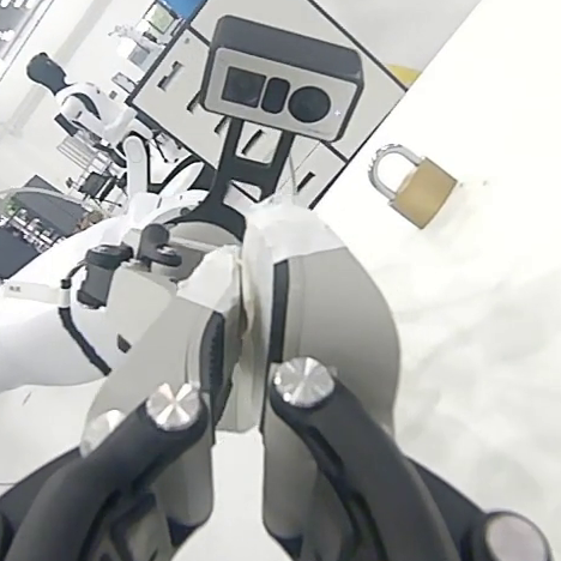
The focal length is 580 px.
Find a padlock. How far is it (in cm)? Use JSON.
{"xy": [426, 191], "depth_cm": 41.5}
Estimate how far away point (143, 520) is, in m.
0.078
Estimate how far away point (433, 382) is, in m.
0.320
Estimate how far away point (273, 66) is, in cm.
23.7
